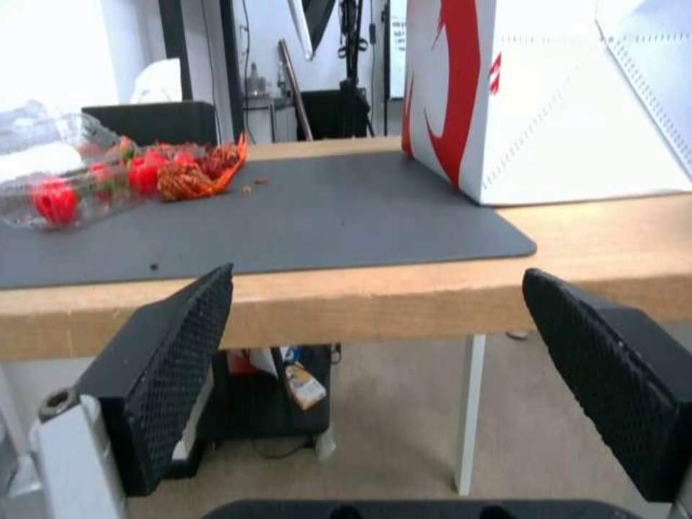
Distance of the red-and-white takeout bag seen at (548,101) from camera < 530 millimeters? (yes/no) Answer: Yes
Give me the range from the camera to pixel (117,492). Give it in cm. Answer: About 6.1 centimeters
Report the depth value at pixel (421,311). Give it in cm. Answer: About 17.6 centimeters
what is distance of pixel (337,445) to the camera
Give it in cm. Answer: About 112.8 centimeters
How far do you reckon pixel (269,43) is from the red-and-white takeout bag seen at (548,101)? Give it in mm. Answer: About 2513 millimeters
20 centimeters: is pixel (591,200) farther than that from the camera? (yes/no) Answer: Yes
